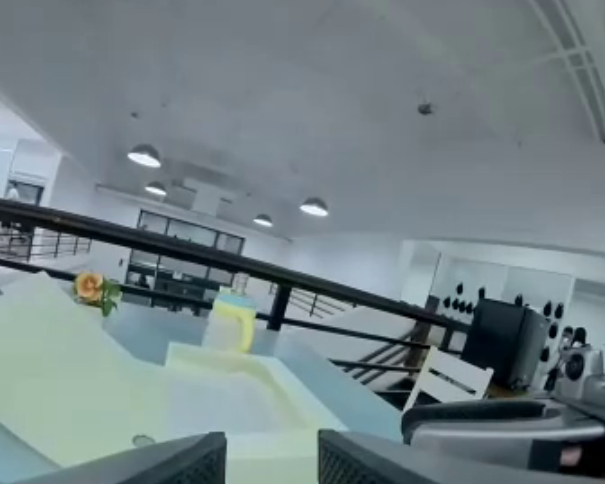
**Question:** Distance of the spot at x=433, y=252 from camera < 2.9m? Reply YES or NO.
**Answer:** NO

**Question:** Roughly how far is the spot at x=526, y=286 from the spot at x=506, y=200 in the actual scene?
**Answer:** 208.3cm

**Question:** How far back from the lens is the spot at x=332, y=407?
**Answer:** 50.5cm

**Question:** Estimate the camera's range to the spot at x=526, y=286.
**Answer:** 414.8cm

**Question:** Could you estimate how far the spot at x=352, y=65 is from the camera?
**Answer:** 310.2cm

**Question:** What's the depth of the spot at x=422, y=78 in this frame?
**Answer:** 298.8cm

